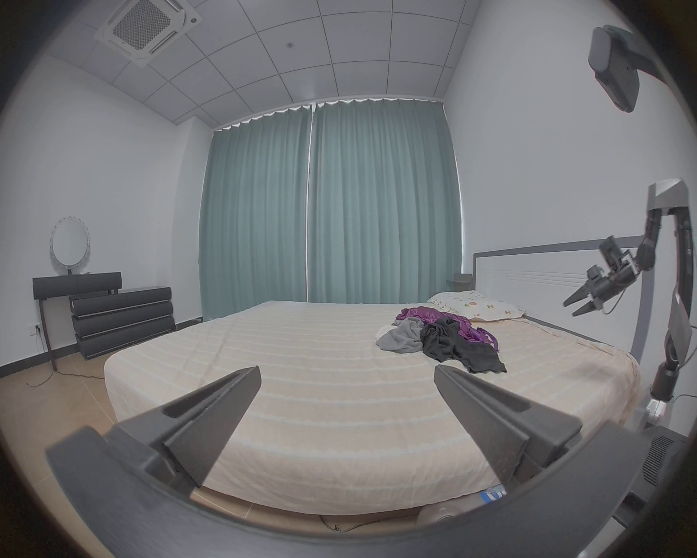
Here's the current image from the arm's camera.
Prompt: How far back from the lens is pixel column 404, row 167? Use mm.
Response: 1842 millimetres.

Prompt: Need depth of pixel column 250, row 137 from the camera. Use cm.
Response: 201.1 centimetres.

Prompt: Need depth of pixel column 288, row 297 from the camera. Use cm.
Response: 205.9 centimetres.

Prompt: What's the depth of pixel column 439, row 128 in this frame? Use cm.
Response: 175.7 centimetres.

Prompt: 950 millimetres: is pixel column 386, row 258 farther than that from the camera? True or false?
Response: True.

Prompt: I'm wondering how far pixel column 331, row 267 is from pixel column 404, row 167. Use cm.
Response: 137.2 centimetres.

